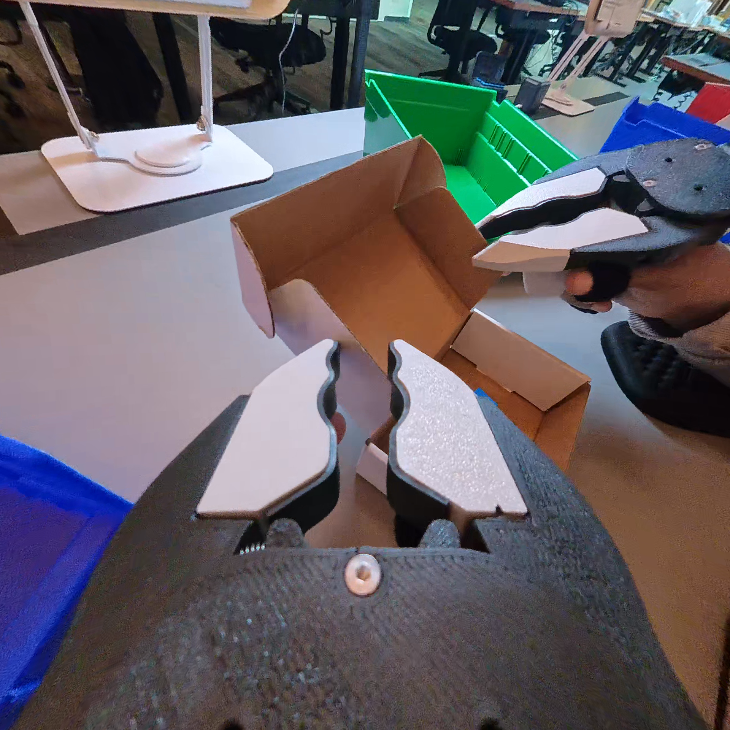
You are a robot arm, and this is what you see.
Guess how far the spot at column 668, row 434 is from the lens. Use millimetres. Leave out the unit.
287
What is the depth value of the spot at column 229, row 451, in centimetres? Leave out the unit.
7.6
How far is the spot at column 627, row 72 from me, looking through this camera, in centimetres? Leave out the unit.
398.8
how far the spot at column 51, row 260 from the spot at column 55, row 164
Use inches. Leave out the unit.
6.4
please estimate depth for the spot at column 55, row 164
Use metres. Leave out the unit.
0.345
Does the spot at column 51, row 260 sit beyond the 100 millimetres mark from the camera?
Yes
